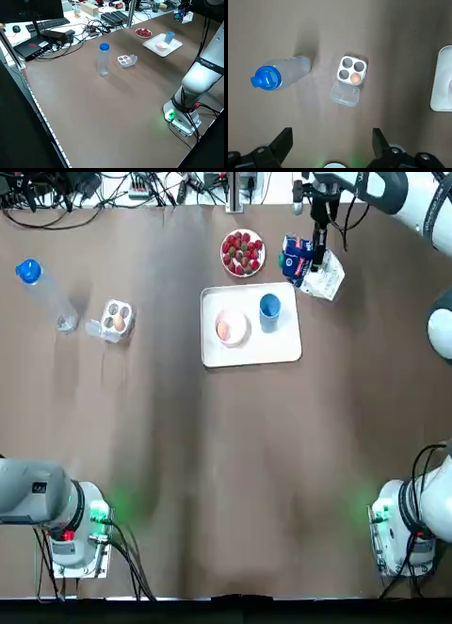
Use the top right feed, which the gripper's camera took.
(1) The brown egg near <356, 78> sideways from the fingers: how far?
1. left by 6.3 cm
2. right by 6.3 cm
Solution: 2
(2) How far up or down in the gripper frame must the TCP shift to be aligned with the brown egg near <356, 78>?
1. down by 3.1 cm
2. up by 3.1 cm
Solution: 2
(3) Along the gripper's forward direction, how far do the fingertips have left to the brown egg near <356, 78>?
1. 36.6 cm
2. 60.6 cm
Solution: 1
